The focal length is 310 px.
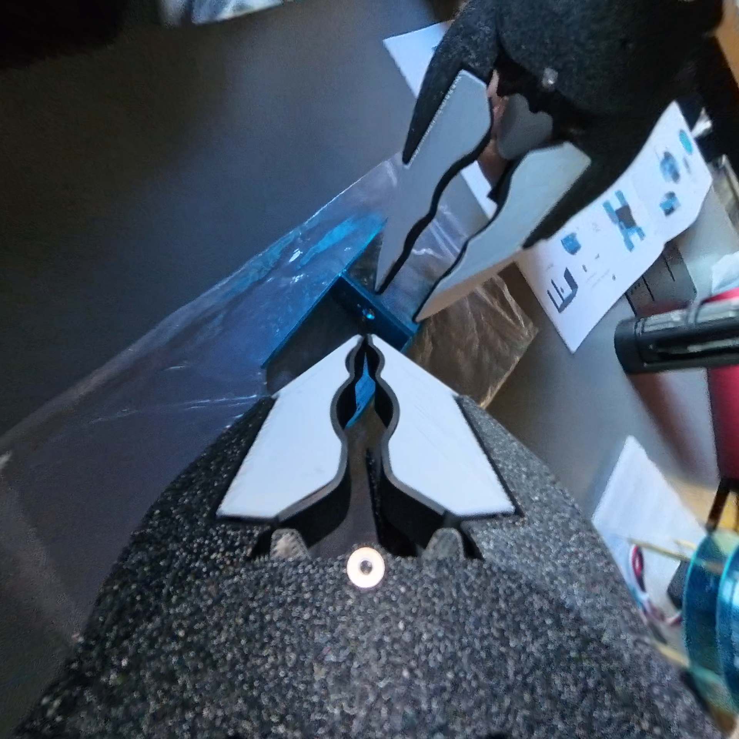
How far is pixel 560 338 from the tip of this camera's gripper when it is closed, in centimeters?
20.3

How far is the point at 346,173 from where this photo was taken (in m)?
0.205

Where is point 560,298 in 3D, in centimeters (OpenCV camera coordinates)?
(16.9, -6.3, 27.4)

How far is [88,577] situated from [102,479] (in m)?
0.040

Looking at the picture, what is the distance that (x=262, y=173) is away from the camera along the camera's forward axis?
0.182 m

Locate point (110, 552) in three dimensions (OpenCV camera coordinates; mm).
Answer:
(-113, 80, 136)

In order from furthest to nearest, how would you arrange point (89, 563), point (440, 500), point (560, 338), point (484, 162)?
1. point (560, 338)
2. point (484, 162)
3. point (89, 563)
4. point (440, 500)

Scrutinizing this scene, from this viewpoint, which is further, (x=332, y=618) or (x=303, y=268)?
(x=303, y=268)

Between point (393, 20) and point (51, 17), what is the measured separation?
21.3 cm

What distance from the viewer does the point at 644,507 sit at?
0.921ft

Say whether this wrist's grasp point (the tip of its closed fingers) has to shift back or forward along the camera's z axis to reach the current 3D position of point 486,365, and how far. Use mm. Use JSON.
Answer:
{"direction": "forward", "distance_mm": 81}

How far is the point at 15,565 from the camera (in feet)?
0.406

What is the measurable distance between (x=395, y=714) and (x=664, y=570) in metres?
0.379

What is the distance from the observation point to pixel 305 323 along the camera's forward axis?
18.2 cm

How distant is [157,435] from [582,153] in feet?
0.743

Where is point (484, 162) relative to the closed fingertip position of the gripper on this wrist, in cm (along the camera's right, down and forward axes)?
(6.9, -10.8, 3.1)

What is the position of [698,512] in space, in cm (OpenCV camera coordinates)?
(33.8, 14.7, 31.8)

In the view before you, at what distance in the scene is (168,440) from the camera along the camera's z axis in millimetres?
149

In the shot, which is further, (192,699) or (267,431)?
(267,431)

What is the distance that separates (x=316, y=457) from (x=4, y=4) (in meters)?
0.245

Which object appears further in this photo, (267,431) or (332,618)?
(267,431)

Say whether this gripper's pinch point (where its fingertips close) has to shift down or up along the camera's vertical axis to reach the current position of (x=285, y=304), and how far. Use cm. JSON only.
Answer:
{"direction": "up", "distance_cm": 2.3}

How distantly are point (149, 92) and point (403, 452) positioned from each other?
0.224 meters

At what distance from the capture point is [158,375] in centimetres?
15.1

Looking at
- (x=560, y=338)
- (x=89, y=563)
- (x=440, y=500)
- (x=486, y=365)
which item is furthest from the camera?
(x=560, y=338)

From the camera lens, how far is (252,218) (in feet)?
0.581

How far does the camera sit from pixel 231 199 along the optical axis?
17.4cm
